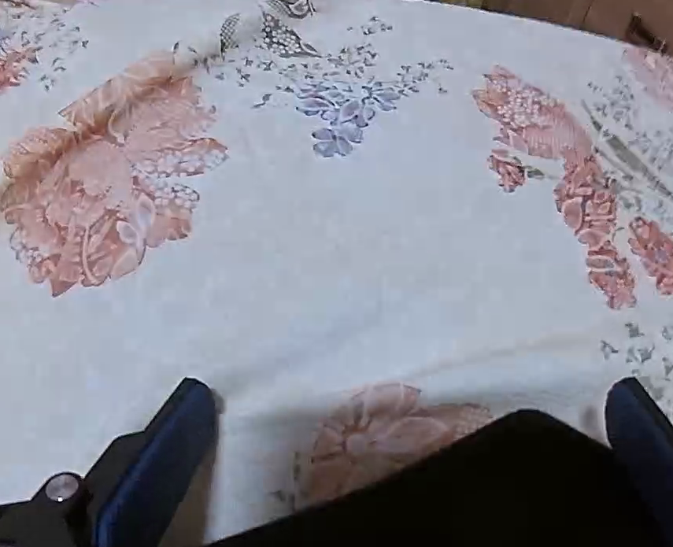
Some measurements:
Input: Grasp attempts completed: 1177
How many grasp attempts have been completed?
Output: A total of 1177 grasp attempts have been completed.
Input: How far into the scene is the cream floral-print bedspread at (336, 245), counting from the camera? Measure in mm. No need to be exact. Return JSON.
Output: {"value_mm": 148}
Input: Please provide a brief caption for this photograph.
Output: Gripper view over flower-patterned fabric
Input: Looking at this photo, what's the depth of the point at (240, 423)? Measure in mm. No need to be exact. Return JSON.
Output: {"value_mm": 114}
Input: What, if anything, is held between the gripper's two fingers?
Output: Nothing is held.
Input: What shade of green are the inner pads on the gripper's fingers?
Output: They are dark blue, not green.
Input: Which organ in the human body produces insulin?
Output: The pancreas
